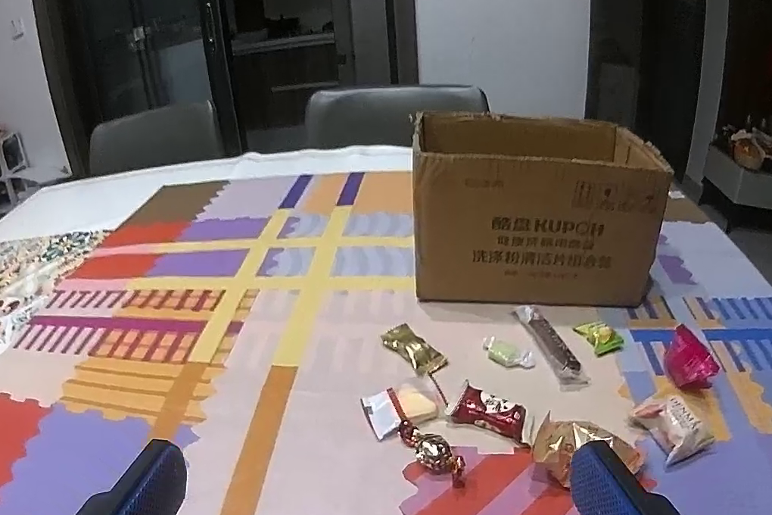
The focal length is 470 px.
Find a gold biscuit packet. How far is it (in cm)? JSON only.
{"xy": [553, 447], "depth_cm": 27.2}
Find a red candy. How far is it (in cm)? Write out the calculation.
Location: (481, 410)
Endpoints: (456, 400), (526, 424)
Size in the image = sqrt((526 - 456)^2 + (424 - 400)^2) = 74 px
True size: about 5.4 cm
Depth = focal length * true size / size in the image = 470 * 5.4 / 74 = 34.3 cm
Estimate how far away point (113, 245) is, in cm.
62.8
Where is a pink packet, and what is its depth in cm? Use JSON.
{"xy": [692, 365], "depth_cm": 31.4}
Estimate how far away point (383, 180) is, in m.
0.715
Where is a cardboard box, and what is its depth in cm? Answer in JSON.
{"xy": [549, 211], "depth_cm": 37.3}
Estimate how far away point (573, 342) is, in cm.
39.5
